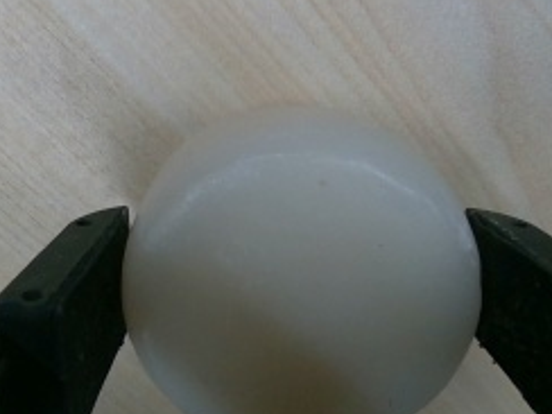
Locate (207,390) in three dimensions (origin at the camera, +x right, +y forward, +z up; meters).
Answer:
(-0.011, 0.078, -0.029)

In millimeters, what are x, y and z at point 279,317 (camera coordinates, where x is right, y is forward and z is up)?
(0, 74, -17)

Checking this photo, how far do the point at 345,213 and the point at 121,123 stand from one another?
62mm

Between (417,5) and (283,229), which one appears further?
(417,5)

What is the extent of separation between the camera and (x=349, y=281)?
73 millimetres

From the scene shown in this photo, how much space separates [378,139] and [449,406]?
94 millimetres

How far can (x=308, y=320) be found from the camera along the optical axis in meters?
0.074

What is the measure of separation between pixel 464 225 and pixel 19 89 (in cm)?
9.5

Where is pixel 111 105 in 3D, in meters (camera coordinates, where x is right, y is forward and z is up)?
(-0.036, 0.107, 0.023)

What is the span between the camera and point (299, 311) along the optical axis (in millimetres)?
73

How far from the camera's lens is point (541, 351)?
75 mm

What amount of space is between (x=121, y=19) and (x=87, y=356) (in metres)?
0.069

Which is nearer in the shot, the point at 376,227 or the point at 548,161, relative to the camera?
the point at 376,227

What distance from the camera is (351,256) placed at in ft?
0.236

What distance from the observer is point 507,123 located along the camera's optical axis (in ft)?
0.368

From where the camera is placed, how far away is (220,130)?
83 mm

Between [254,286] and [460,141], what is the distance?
0.216 ft

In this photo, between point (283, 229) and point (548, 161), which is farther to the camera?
point (548, 161)

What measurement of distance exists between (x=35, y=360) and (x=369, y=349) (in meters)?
0.048

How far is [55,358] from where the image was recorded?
64 millimetres

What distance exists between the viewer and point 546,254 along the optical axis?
78mm
